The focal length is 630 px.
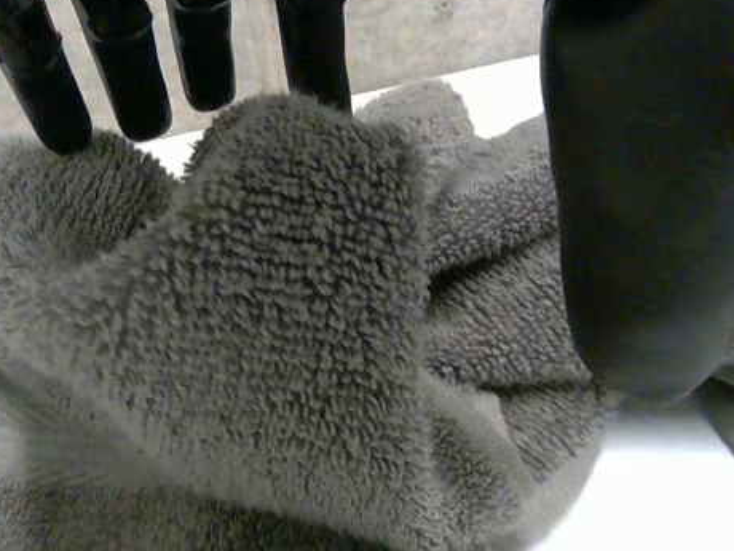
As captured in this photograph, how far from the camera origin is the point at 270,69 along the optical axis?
2.213 ft

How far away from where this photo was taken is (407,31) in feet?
2.35

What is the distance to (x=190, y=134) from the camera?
65.6cm

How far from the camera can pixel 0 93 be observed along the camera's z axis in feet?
1.91

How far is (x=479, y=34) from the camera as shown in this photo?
0.75 meters

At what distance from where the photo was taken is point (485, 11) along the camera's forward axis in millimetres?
742

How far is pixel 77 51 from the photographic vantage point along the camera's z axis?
0.59 m

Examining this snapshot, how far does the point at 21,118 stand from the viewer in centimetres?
59.7

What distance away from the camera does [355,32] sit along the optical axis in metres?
0.69
